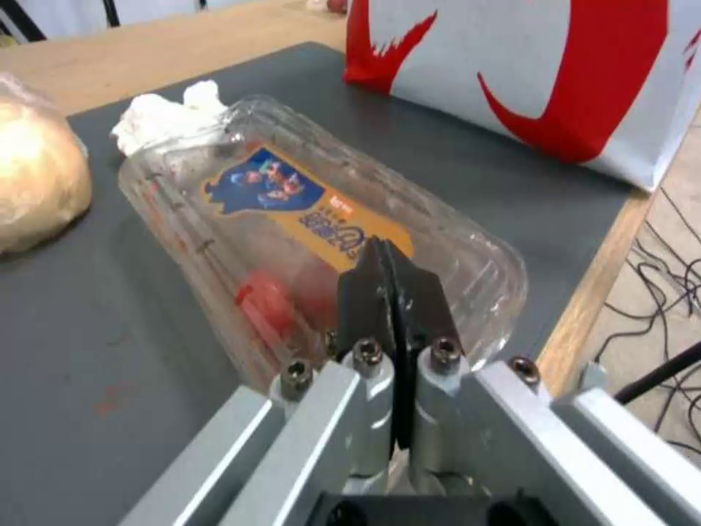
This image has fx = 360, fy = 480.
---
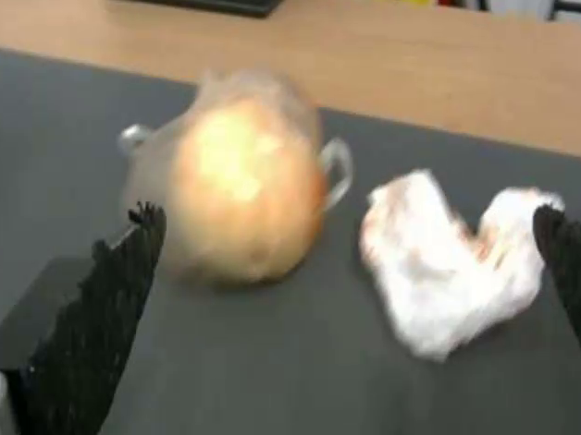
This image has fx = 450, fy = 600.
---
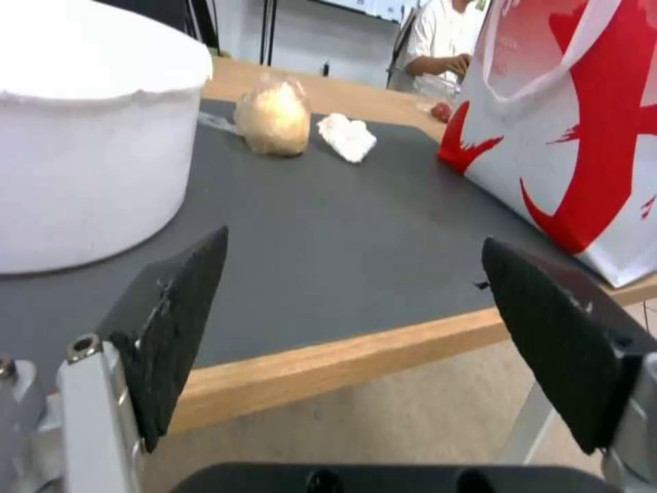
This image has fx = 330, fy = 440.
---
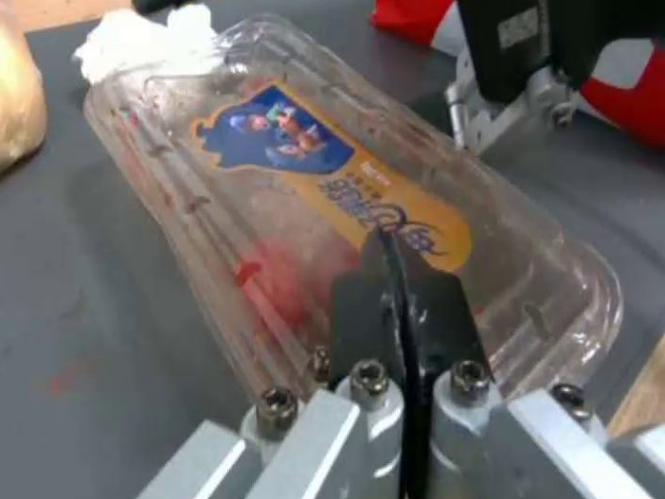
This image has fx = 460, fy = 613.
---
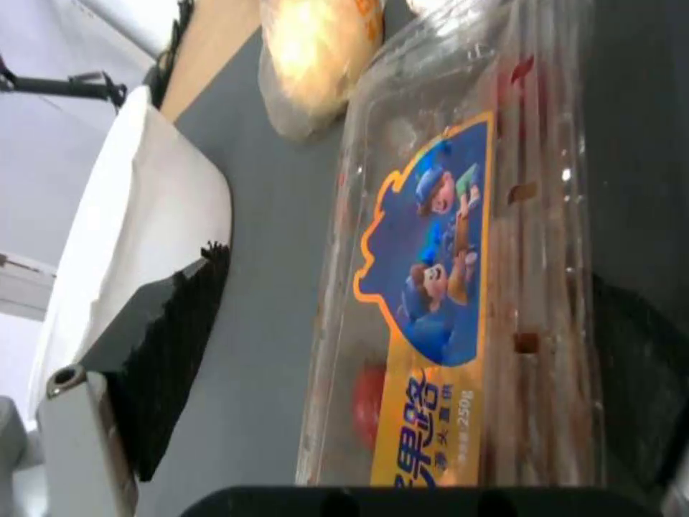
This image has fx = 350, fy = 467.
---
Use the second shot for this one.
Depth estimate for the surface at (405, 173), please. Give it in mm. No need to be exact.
259 millimetres, roughly.
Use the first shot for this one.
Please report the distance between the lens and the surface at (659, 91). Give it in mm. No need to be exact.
215 millimetres or so.
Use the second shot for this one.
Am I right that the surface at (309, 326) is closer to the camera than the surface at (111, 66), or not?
yes
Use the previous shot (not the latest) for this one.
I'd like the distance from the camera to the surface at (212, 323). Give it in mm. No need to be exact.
167 millimetres or so.
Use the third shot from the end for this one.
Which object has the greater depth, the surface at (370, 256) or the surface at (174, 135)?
Probably the surface at (370, 256).
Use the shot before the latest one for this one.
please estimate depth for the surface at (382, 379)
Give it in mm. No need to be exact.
The depth is 92 millimetres.
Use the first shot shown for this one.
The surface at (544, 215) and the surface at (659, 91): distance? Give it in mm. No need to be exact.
roughly 83 millimetres
